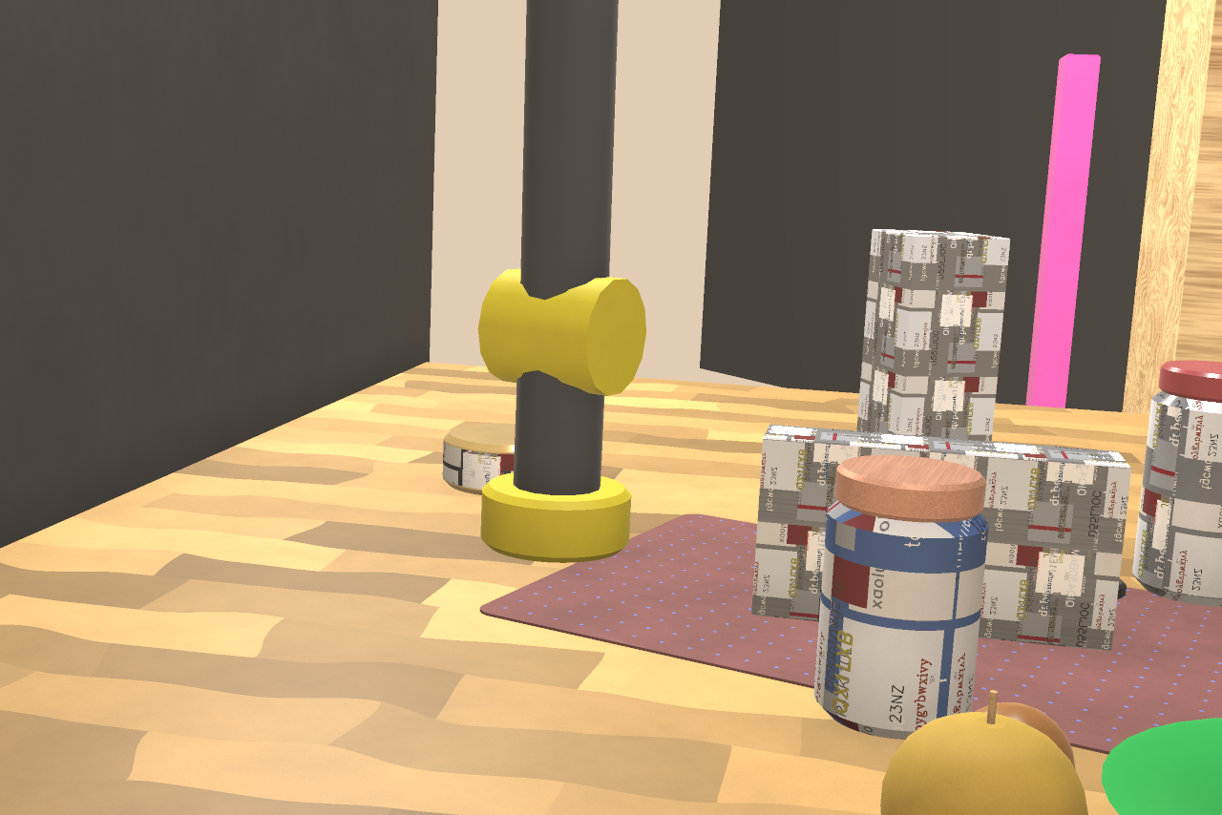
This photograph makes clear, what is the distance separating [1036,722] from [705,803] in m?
0.118

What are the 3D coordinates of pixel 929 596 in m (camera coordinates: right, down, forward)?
(0.123, 0.073, 0.561)

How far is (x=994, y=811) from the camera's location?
0.423 metres

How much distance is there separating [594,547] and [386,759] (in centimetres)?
28.0

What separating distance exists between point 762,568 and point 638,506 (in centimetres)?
23.4

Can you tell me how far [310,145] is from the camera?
1.177 metres

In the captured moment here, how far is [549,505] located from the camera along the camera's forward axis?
79.6 centimetres

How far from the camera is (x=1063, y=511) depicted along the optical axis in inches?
27.15

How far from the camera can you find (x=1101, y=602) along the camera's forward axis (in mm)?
693

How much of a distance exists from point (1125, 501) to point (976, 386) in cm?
29.5

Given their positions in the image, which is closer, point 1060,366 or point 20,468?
point 20,468

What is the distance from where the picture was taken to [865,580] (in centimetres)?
56.7

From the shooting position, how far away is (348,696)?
59.9cm

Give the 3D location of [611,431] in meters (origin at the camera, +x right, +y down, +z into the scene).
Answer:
(0.000, 0.020, 1.198)

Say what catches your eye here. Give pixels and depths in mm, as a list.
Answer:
- box (933, 333): 957 mm

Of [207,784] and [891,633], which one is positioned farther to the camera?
[891,633]

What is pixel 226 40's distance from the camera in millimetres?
1012
